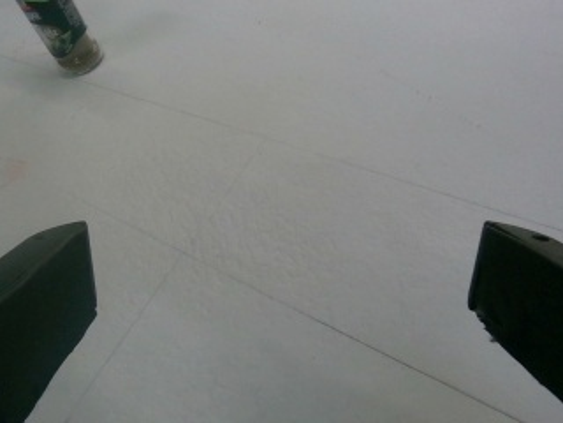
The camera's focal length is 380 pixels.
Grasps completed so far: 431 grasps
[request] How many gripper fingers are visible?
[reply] Two
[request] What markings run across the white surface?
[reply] Thin, straight grey lines
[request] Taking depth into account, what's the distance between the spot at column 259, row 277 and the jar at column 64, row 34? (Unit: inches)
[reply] 9.9
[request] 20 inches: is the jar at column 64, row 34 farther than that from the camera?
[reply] Nope.
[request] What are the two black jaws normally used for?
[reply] Gripping objects
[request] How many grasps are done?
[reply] 431 grasps have been completed so far.
